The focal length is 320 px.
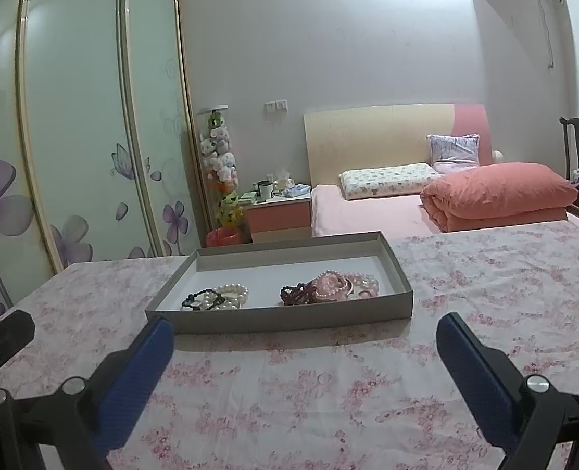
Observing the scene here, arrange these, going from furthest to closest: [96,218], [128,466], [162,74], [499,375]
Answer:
[162,74] > [96,218] > [128,466] > [499,375]

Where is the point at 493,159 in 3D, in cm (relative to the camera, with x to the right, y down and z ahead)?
(164.8, -61.6, 216.7)

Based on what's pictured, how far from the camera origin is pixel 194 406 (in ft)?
0.852

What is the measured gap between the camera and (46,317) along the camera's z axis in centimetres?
43.7

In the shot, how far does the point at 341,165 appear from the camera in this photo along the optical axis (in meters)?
2.335

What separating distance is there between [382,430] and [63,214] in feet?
4.342

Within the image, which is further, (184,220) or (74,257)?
(184,220)

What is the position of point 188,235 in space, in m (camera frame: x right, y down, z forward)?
(-0.730, 0.001, 2.232)

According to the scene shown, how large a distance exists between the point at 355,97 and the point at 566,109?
216.1cm

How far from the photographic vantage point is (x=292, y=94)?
2.281m

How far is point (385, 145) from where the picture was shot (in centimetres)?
226.0

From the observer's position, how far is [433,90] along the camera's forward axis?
7.079 feet

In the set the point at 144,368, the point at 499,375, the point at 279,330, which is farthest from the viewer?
the point at 279,330

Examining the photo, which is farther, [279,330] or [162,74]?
[162,74]

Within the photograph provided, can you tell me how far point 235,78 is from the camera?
7.436 feet

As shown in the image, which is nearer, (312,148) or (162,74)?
(162,74)

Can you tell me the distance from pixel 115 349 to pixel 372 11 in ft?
8.729

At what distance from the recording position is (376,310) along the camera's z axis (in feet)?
1.121

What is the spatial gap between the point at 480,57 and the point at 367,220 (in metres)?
1.881

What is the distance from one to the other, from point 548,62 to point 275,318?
10.906 ft

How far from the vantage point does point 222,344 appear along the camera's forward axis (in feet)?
1.149

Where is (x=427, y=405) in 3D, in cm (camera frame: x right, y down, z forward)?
(11.4, 14.4, 22.2)

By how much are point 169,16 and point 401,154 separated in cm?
211.7
